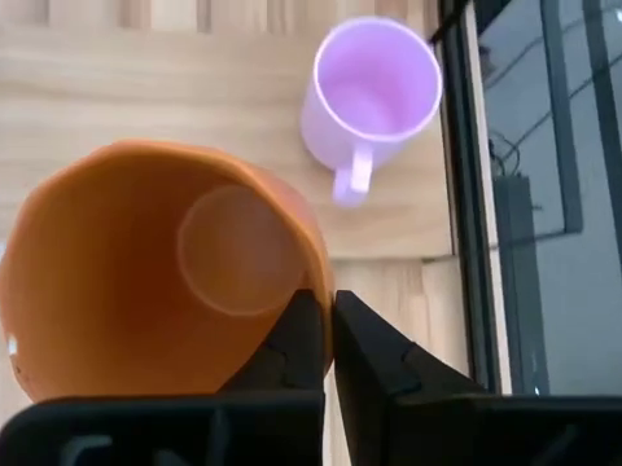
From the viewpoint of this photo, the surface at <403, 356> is 7 cm away.
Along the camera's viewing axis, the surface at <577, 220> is 140 cm out.
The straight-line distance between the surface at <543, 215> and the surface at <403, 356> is 146 cm.
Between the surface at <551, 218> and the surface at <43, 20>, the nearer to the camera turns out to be the surface at <43, 20>.
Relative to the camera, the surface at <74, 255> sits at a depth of 12 cm.
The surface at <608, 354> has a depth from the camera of 132 cm.
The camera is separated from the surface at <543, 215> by 134 cm.
